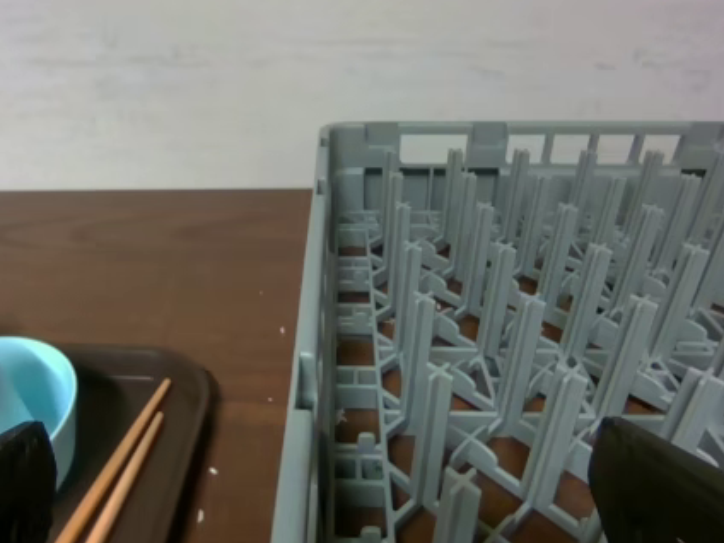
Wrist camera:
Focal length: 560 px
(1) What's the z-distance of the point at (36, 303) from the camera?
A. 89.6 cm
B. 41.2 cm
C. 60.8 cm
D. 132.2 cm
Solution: B.
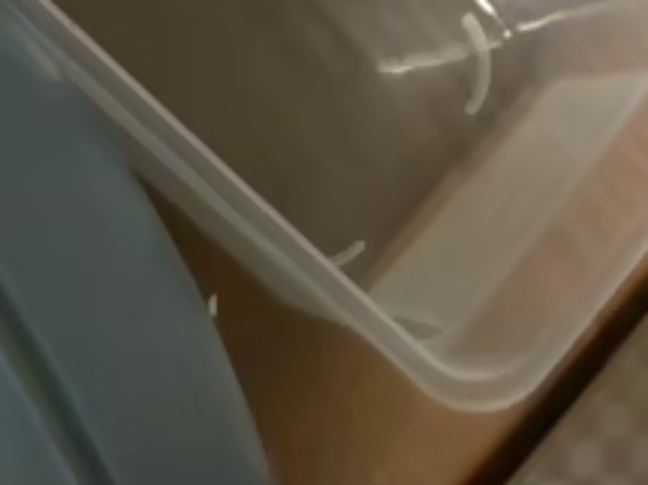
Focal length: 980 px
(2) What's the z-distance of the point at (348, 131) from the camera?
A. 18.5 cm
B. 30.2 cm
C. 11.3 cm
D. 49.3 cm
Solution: B.
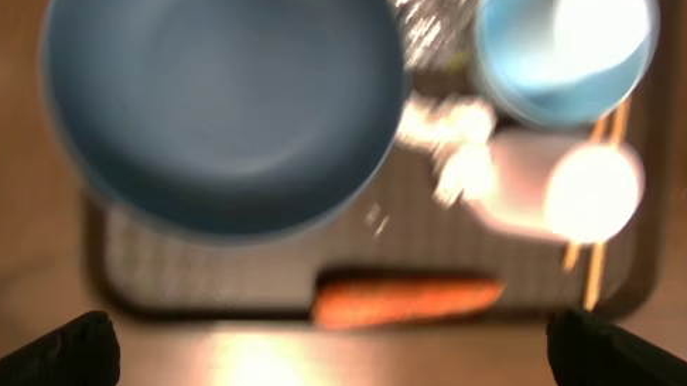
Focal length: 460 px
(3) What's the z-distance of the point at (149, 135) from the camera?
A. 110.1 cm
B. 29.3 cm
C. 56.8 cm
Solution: B.
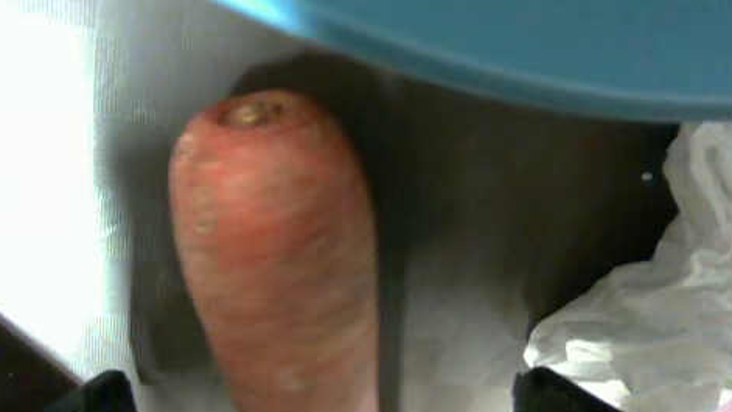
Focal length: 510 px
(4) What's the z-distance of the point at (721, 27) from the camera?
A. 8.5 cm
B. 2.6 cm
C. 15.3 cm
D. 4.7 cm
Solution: D.
